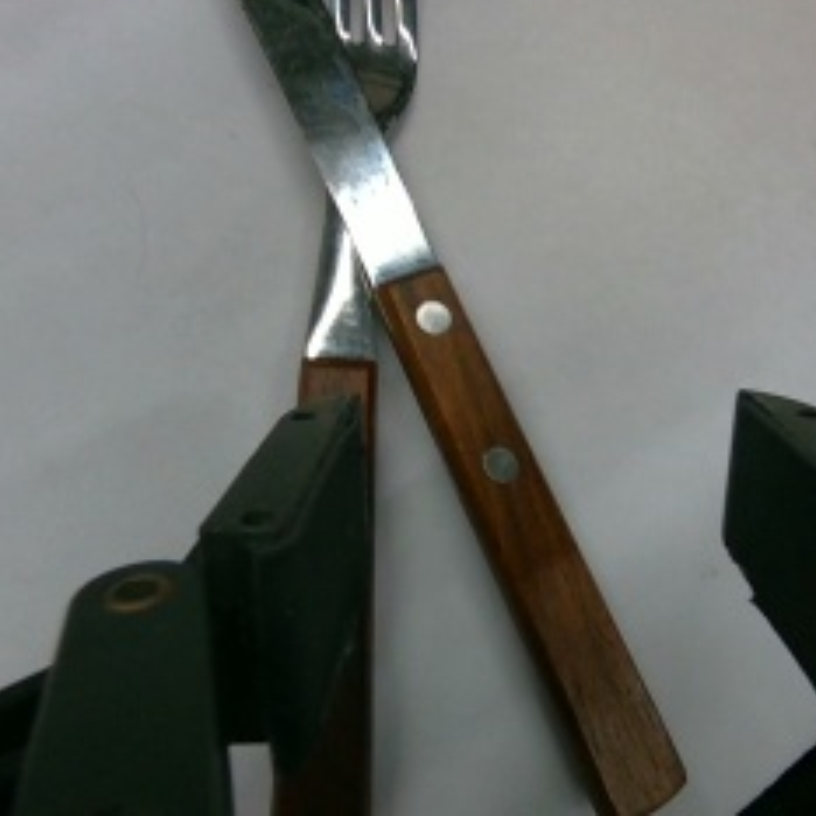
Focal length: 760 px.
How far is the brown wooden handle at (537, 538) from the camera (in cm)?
12.2
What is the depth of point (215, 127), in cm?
14.4
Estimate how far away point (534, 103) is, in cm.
15.1
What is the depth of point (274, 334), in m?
0.138
